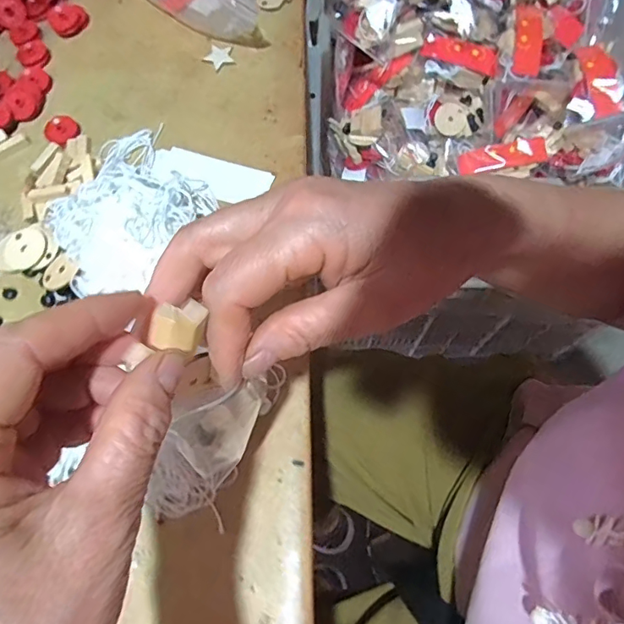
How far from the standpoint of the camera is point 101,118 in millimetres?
433

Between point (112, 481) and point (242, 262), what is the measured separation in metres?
0.081

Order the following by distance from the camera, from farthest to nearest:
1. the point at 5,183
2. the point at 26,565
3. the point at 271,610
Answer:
1. the point at 5,183
2. the point at 271,610
3. the point at 26,565

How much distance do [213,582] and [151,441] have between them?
196 millimetres

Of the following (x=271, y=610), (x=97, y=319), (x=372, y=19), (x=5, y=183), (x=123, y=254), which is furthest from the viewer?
(x=372, y=19)

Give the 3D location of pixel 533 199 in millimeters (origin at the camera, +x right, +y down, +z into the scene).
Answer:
(101, -51, 225)

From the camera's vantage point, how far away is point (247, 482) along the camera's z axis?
322 mm

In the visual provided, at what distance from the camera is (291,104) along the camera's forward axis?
423 mm

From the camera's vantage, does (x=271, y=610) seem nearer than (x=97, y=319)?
No

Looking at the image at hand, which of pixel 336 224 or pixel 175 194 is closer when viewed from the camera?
pixel 336 224

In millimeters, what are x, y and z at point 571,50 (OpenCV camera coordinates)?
(271, -274, 517)

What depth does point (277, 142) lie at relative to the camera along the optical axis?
41.2 cm

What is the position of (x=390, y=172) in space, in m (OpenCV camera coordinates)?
(0.086, -0.152, 0.541)

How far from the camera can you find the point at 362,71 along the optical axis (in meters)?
0.553

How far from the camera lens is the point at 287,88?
42.9 cm

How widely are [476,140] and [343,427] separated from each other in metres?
0.352

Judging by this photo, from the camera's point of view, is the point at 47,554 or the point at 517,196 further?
the point at 517,196

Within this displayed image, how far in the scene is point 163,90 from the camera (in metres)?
0.440

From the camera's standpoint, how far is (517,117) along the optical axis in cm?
55.6

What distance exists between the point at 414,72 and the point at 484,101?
0.269 feet

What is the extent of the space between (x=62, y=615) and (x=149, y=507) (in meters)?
0.203

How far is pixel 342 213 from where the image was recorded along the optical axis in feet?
0.574

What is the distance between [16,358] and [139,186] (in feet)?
0.875
